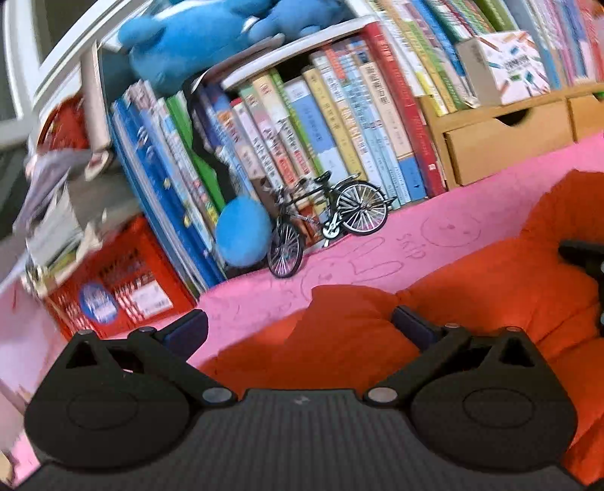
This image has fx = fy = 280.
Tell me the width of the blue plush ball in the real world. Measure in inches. It's about 2.4 inches across.
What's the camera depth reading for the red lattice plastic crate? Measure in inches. Its depth is about 13.5 inches.
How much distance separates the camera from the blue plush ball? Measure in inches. Close to 11.5 inches.
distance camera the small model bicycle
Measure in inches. It's roughly 12.6 inches from the lens.
